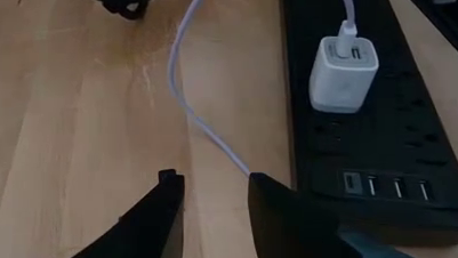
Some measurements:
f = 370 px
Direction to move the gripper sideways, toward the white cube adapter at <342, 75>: right.
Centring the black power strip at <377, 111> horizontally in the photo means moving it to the left.
